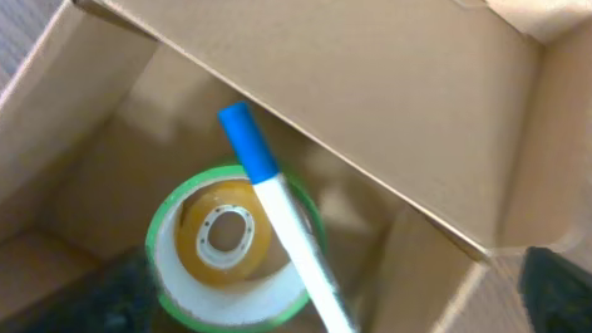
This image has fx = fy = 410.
Q1. Considering only the vertical axis of the image, is the tan cardboard box at (371, 10) down or up from the blue-and-white pen at (248, 143)?
A1. up

Q2. Which direction, right or left, would a robot push the tan cardboard box at (371, 10) to get it to the blue-and-white pen at (248, 143)?
A2. left

